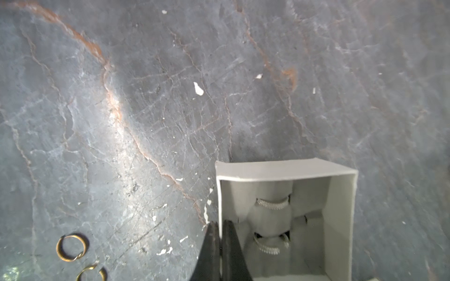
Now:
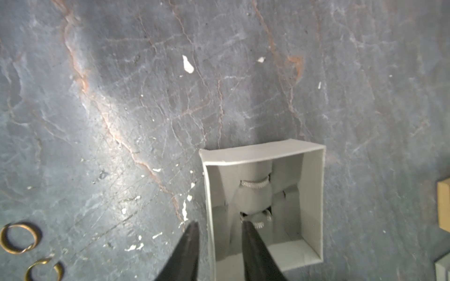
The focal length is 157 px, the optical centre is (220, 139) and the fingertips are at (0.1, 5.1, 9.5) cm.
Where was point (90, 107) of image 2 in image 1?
[124, 132]
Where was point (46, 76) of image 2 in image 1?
[91, 112]
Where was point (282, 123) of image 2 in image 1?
[285, 128]
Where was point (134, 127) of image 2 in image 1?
[158, 144]
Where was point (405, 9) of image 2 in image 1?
[383, 15]
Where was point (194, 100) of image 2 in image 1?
[206, 117]
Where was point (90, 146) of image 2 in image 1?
[124, 164]
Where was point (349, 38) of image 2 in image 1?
[334, 47]
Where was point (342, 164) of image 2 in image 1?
[347, 159]
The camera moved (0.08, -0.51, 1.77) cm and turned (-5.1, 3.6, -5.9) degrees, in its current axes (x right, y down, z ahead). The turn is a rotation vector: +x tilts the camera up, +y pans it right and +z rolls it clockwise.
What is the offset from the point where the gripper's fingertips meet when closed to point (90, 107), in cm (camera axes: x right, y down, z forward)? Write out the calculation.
Match in image 1: (124, 132)
Lens distortion: small
Without the rotation = (124, 132) rotated by (5.1, -3.6, 5.9) degrees = (111, 106)
Disparity in x = 111 − 90 = 21 px
Pixels from centre = 111 − 220 = -109 px
Depth = (focal length × move right − pixels from centre × move ahead) / disparity = (157 × 0.08 − (-109) × 1.77) / 21 = (12.56 − (-192.93)) / 21 = 205.49 / 21 = 9.8 cm
Right of the camera = (x − centre x) × depth / focal length = (90 − 220) × 9.8 / 157 = -8.1 cm
Down from the camera = (y − centre y) × depth / focal length = (107 − 139) × 9.8 / 157 = -2.0 cm
From the fingertips = (right, down, depth) − fingertips = (-8.1, -2.0, 9.8) − (0.1, 5.1, 9.5) = (-8.2, -7.1, 0.3) cm
If I closed now, would that point be between the fingertips? no
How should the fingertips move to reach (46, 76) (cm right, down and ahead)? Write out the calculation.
Match in image 1: (91, 112)
Lens distortion: small
Without the rotation = (91, 112) rotated by (5.1, -3.6, 5.9) degrees = (75, 81)
Disparity in x = 75 − 46 = 29 px
Pixels from centre = 75 − 220 = -145 px
Depth = (focal length × move right − pixels from centre × move ahead) / disparity = (157 × 0.08 − (-145) × 1.77) / 29 = (12.56 − (-256.65)) / 29 = 269.21 / 29 = 9.3 cm
Right of the camera ≈ -10.3 cm
Down from the camera ≈ -3.5 cm
From the fingertips = (right, down, depth) − fingertips = (-10.3, -3.5, 9.3) − (0.1, 5.1, 9.5) = (-10.4, -8.6, -0.2) cm
If I closed now, would that point be between the fingertips? no
